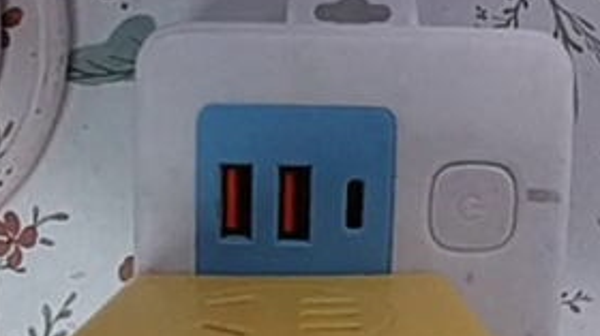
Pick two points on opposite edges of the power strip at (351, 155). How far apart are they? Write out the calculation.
Physical size ~ 7.9 cm
Opposite edges: (137, 87), (564, 223)
Size in pixels = sqrt((564 - 137)**2 + (223 - 87)**2) = 448 px
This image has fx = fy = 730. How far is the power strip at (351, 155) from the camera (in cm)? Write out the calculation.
Depth = focal length * physical size / size in pixels = 730 * 7.9 / 448 = 12.9 cm
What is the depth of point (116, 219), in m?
0.157
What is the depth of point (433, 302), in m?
0.105
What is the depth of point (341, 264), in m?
0.123
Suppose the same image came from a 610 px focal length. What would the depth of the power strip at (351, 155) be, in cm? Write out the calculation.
Depth = focal length * physical size / size in pixels = 610 * 7.9 / 448 = 10.8 cm
